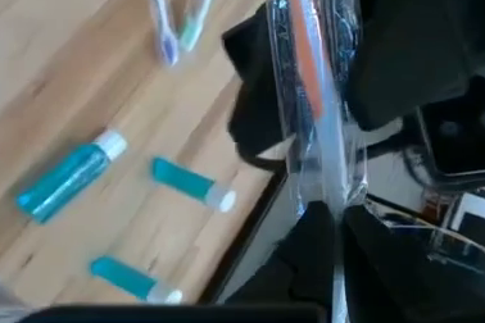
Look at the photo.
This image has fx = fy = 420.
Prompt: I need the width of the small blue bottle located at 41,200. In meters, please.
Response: 0.027m

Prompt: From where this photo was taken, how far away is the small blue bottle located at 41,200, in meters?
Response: 0.310m

